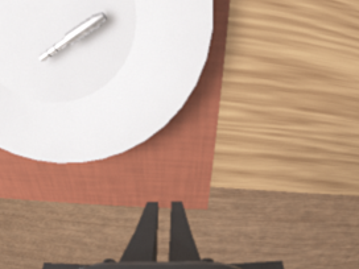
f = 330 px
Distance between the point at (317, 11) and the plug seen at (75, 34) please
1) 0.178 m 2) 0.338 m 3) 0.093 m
1
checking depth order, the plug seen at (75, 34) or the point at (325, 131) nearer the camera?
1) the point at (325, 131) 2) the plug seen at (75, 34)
2
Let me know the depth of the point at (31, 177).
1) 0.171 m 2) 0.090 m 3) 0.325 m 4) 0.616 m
3
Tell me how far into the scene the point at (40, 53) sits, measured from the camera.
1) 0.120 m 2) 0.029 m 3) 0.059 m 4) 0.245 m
4
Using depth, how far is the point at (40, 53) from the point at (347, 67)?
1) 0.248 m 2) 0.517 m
1
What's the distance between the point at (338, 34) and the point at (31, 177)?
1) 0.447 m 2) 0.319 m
2
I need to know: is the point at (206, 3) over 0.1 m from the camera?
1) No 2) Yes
2
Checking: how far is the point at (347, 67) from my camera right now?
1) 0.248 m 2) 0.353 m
1
